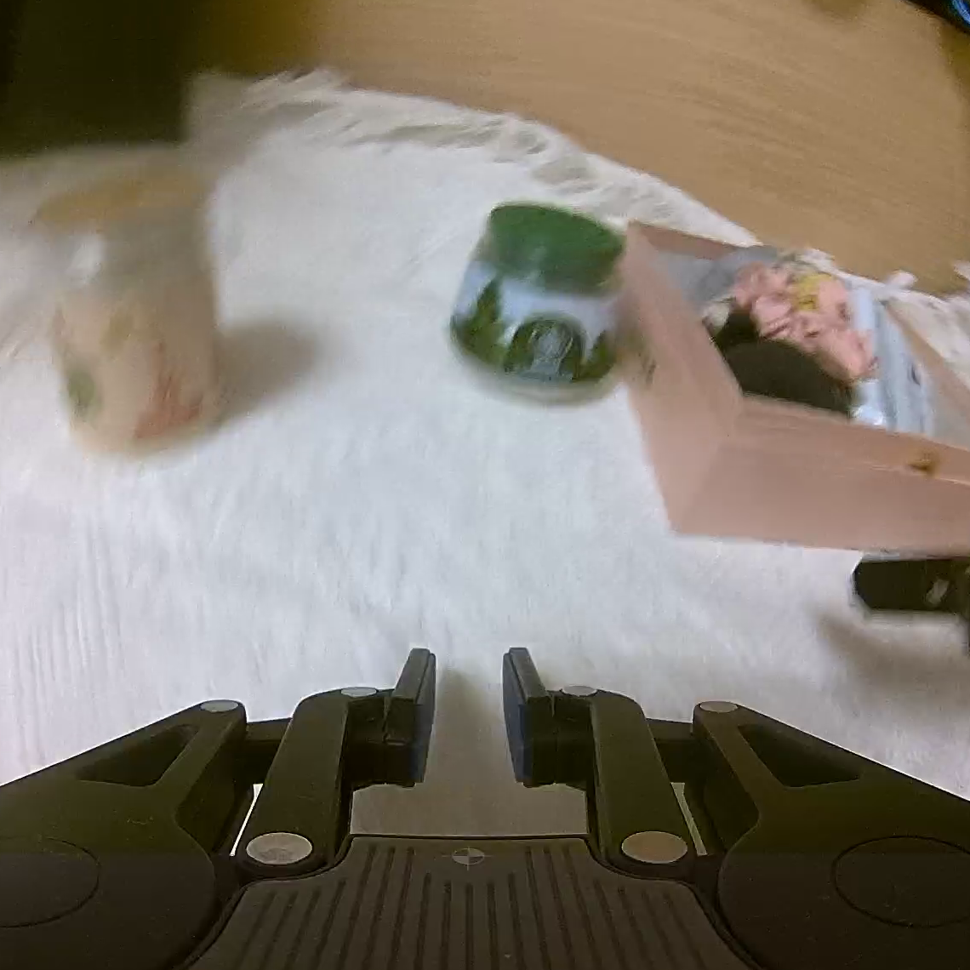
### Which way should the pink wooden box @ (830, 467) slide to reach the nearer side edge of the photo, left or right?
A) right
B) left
A

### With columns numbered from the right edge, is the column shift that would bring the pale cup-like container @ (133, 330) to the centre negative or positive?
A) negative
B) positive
A

